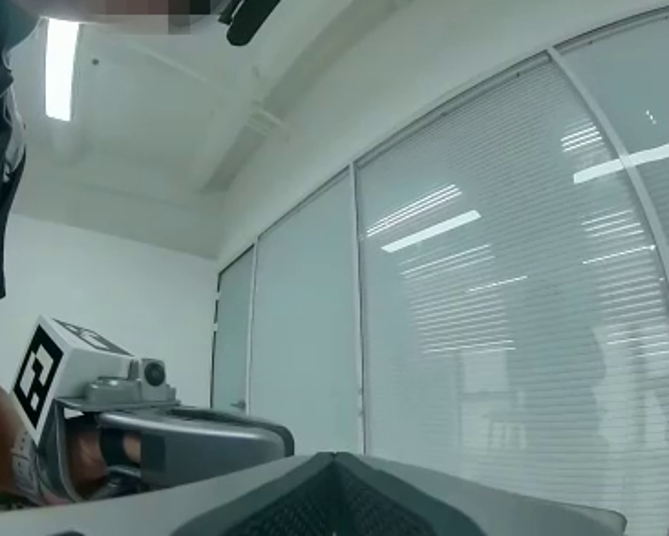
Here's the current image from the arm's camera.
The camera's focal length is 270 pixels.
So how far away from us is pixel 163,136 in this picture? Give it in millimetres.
Estimated at 2487 millimetres.
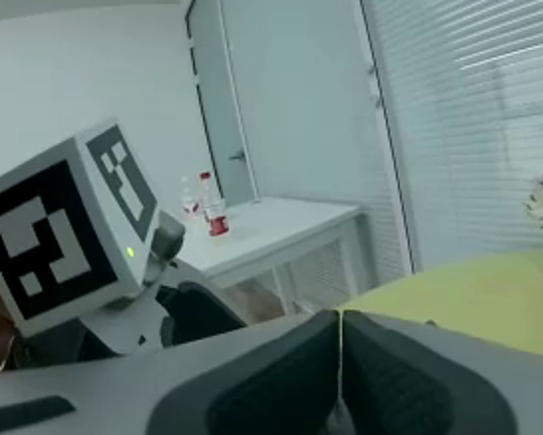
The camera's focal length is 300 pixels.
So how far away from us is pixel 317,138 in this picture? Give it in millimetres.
Estimated at 1107 millimetres.
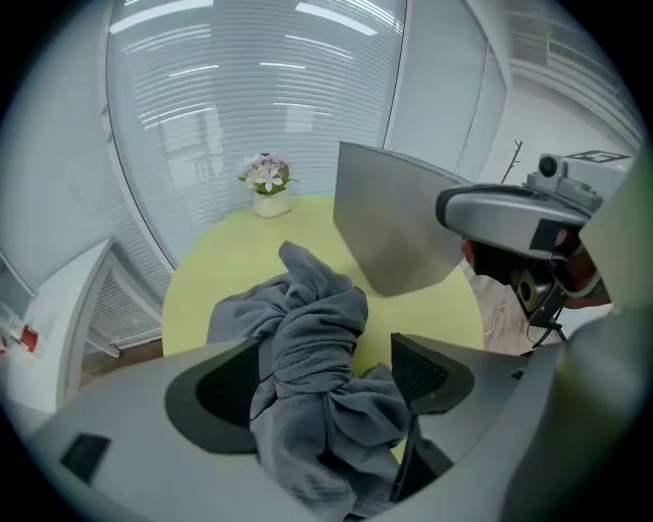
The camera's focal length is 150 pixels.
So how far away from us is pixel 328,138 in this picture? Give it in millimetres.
Estimated at 554 millimetres.
